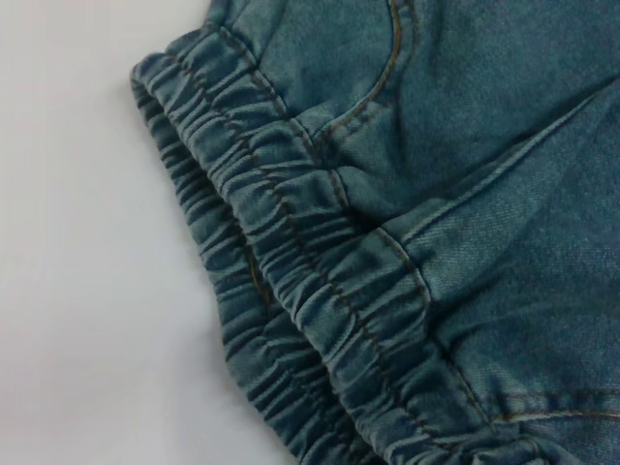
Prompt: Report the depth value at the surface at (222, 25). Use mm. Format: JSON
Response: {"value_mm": 247}

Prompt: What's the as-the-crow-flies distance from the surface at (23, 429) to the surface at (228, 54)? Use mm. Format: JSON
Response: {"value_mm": 167}

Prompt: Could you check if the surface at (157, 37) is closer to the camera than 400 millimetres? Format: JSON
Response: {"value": true}

